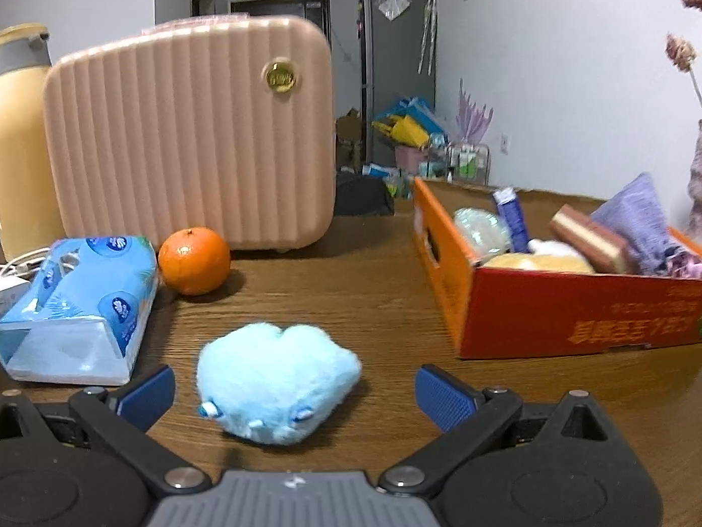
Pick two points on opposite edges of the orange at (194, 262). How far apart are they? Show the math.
Actual size ≈ 5.7 cm
Endpoints: (189, 228), (200, 295)
Apparent size = √((200 − 189)² + (295 − 228)²) = 68 px
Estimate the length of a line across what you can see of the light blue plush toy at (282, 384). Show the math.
Actual size ≈ 8.4 cm
Endpoints: (196, 380), (353, 388)
Apparent size = √((353 − 196)² + (388 − 380)²) = 157 px
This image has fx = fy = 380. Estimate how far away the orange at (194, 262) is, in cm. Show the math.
Distance from the camera = focal length × actual size ÷ apparent size = 380 × 5.7 ÷ 68 = 31.9 cm
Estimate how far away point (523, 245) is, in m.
0.322
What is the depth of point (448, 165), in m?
1.816
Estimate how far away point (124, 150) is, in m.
0.322
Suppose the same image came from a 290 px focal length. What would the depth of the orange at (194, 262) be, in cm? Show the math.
Distance from the camera = focal length × actual size ÷ apparent size = 290 × 5.7 ÷ 68 = 24.3 cm
